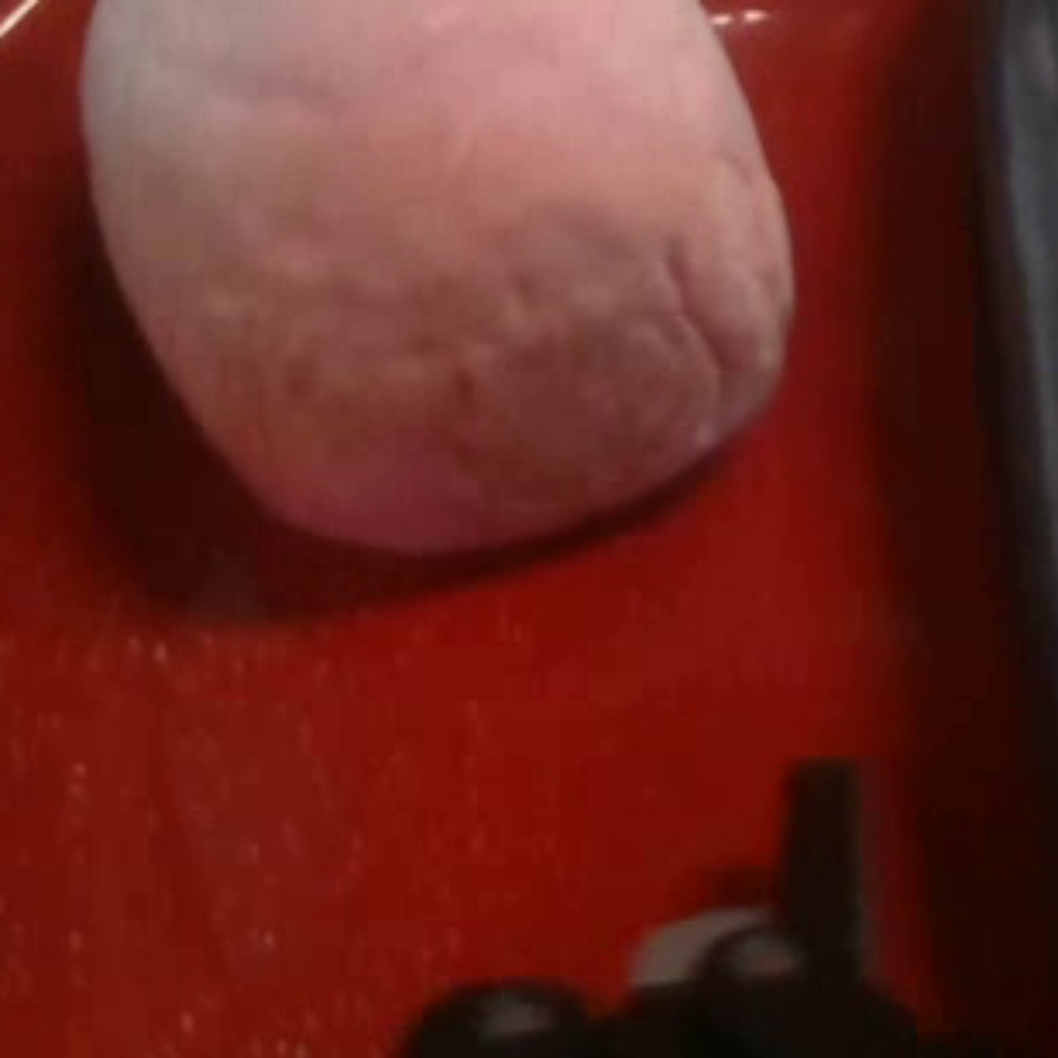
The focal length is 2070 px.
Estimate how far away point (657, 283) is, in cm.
20.5
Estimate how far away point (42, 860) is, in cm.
20.0
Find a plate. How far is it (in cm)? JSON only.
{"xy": [125, 791], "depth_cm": 20.7}
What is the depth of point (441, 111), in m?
0.191
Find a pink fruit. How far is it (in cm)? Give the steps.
Location: (444, 221)
Edge pixels: (131, 304), (728, 65)
Apparent size = √((728 − 131)² + (304 − 65)²) = 643 px
True size ≈ 6.4 cm
Distance from the camera = focal length × true size ÷ apparent size = 2070 × 6.4 ÷ 643 = 20.6 cm
